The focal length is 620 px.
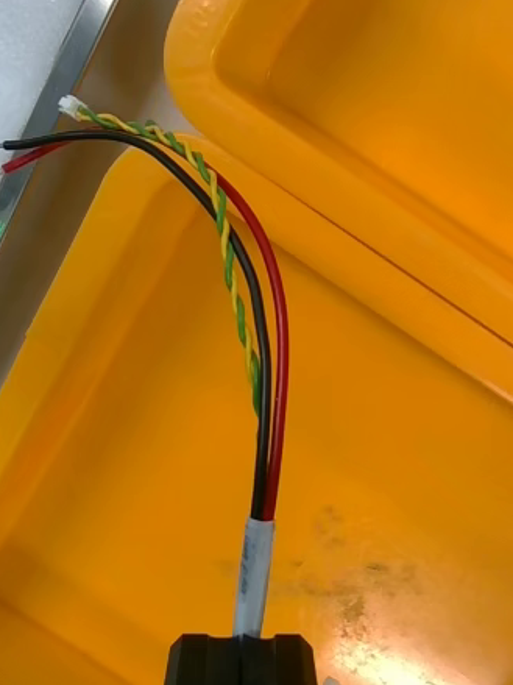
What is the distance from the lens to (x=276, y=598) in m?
0.309

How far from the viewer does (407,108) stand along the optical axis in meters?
0.235

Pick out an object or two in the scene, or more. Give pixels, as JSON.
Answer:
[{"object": "cable", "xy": [265, 340]}]

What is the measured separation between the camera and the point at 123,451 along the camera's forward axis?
300 millimetres

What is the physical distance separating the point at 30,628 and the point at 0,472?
151mm

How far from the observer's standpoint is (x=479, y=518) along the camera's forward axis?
279 mm

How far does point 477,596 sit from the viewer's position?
0.955 ft

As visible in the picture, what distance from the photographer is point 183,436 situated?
29.2 centimetres

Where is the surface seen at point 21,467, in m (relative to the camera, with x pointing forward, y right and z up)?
(0.273, -0.106, -0.056)

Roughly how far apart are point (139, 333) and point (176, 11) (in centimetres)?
14.0

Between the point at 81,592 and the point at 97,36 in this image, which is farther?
the point at 81,592

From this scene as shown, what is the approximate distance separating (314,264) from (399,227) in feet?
0.092

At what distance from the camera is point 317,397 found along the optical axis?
275mm

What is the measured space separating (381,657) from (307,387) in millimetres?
151

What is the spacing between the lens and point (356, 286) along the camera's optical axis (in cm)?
19.3

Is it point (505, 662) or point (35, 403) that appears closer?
point (35, 403)

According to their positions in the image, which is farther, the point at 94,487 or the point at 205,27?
the point at 94,487

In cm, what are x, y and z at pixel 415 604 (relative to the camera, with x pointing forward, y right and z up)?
(29.8, 7.7, -12.8)
